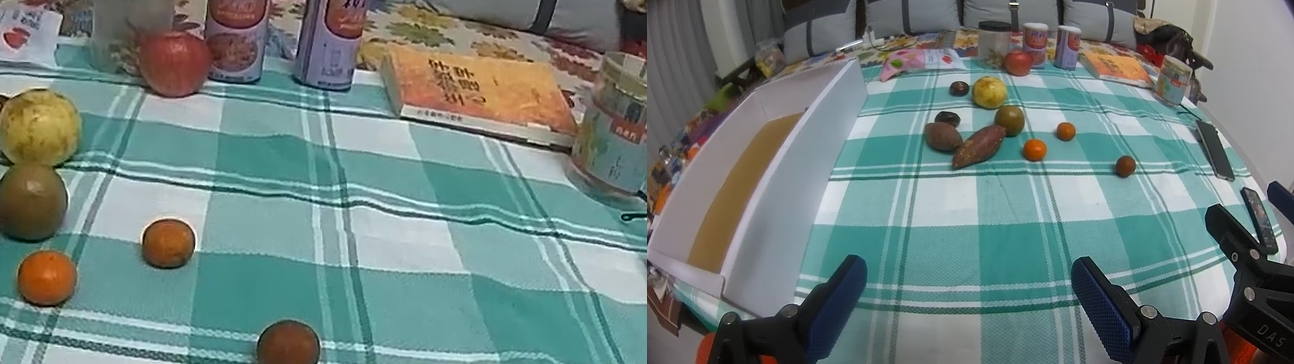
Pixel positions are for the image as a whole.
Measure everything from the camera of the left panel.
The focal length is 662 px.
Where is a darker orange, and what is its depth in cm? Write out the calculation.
Position in the image: (288, 350)
Opposite edges: (256, 351), (321, 351)
Size in the image = 321 - 256 = 65 px
Actual size ≈ 3.3 cm
Depth = focal length * actual size / size in the image = 662 * 3.3 / 65 = 33.6 cm
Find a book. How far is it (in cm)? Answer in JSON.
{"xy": [476, 93], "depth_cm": 66.0}
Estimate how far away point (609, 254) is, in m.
0.478
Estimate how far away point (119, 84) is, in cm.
61.9
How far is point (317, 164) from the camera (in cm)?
53.2
